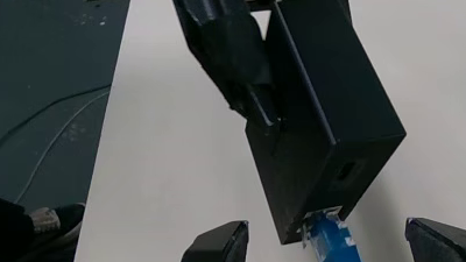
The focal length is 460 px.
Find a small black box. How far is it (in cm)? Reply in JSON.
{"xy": [340, 128], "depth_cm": 9.9}
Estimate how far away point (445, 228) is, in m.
0.10
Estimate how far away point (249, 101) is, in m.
0.12
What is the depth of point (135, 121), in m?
0.33
